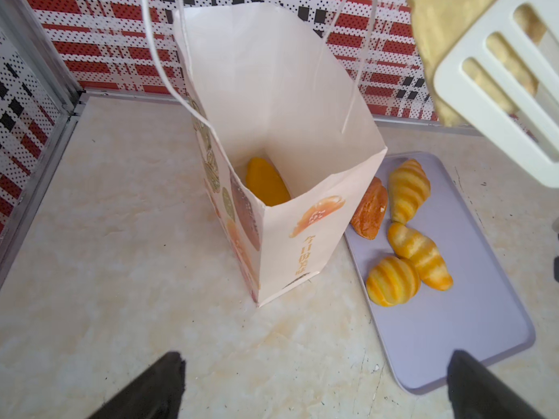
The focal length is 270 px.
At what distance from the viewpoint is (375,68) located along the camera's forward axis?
56.6 cm

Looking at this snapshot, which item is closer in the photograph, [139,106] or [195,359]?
[195,359]

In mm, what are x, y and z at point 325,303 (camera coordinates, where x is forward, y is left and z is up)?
(410, -73, -134)

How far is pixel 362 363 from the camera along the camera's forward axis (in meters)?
0.372

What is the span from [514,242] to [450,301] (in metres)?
0.206

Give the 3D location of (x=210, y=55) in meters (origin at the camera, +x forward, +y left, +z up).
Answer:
(0.301, 0.070, 0.151)

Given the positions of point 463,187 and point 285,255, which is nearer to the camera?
point 285,255

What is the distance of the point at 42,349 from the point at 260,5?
450 mm

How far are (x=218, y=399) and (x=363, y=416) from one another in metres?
0.187

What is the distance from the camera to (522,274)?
0.447 m

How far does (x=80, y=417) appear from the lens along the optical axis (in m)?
0.340

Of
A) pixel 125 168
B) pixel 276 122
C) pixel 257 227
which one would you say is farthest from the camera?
pixel 125 168

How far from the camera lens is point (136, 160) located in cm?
51.1

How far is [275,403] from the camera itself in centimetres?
34.9

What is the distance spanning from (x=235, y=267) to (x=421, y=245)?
300mm

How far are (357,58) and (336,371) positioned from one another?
53.9 centimetres

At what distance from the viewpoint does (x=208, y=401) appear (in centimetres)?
34.8

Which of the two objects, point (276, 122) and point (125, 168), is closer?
point (276, 122)

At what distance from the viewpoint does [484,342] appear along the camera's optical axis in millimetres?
387

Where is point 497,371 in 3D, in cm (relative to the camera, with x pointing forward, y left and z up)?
(37.2, -33.3, -23.1)

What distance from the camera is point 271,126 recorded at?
0.415 m

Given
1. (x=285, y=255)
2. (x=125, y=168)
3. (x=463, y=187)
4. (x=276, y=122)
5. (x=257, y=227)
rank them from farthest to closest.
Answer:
1. (x=463, y=187)
2. (x=125, y=168)
3. (x=276, y=122)
4. (x=285, y=255)
5. (x=257, y=227)

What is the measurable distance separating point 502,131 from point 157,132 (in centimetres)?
54.8
